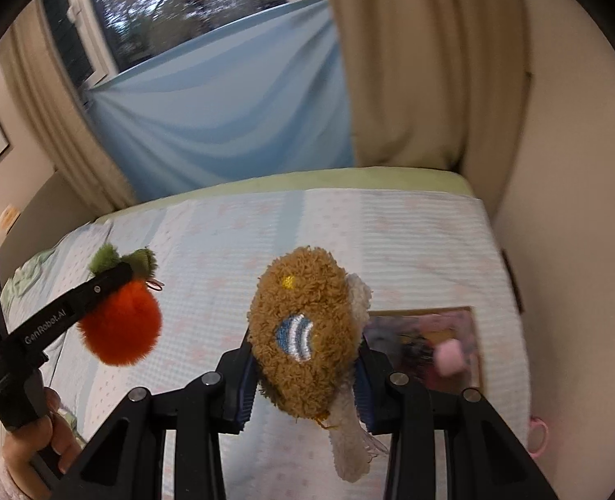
What's the z-distance of the bed seen at column 405, row 250 from the camera, in inches?
22.0 in
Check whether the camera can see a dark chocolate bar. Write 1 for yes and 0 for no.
0
How far is point column 184, row 138 to point column 400, row 67, in inches?
35.1 in
How far away from the viewer does point column 214, row 92 sit, in inches?
30.8 in
